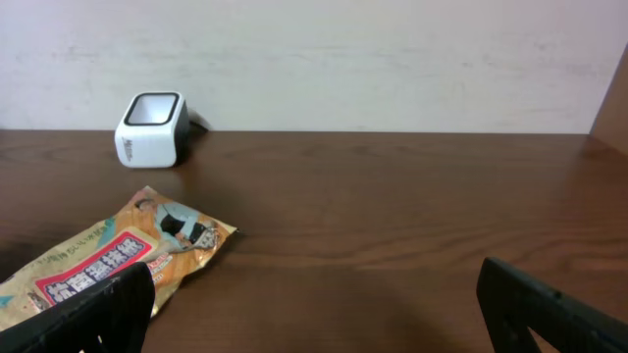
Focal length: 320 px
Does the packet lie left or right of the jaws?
left
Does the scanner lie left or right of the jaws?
left
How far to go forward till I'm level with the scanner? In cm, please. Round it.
37
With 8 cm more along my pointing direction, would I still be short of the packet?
Yes
